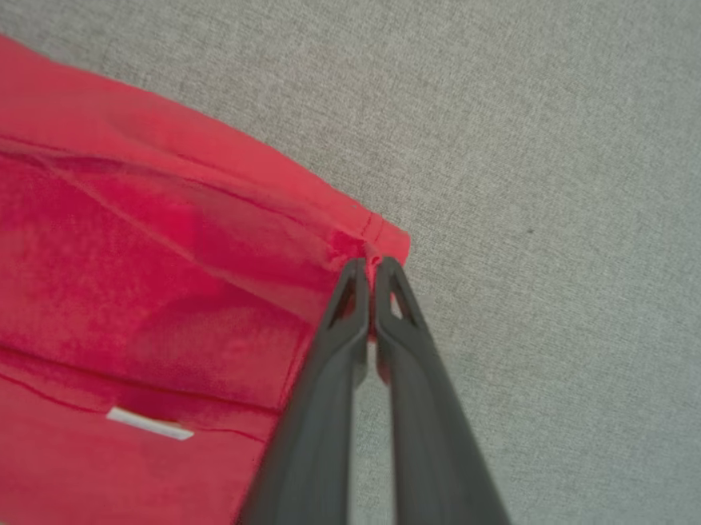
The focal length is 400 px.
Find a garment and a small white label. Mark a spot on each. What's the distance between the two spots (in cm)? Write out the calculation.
Garment: pixel (98, 252), depth ~ 13.9 cm
Small white label: pixel (162, 427), depth ~ 14.6 cm
Offset in the image plane ~ 6.9 cm
Depth offset = 14.6 - 13.9 = 0.7 cm
Distance = sqrt(offset in the image plane**2 + depth offset**2) = sqrt(6.9**2 + 0.7**2) = 6.9 cm
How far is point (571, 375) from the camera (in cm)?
20.6
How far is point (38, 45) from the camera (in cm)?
13.1
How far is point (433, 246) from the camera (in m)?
0.18
